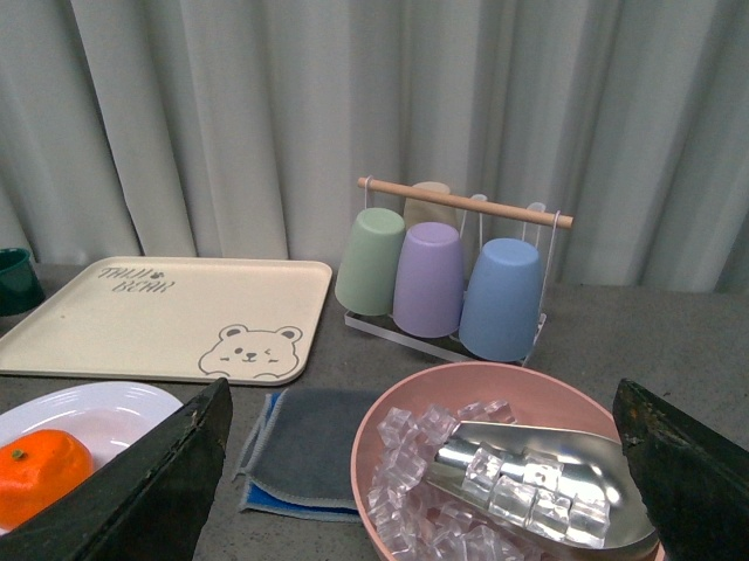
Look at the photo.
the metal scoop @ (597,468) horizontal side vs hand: Right.
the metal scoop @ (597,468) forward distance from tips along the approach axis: 0.129 m.
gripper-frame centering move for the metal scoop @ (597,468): 0.139 m to the right, then 0.188 m down.
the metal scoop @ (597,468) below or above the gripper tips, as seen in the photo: Below.
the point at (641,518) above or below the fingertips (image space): Below.
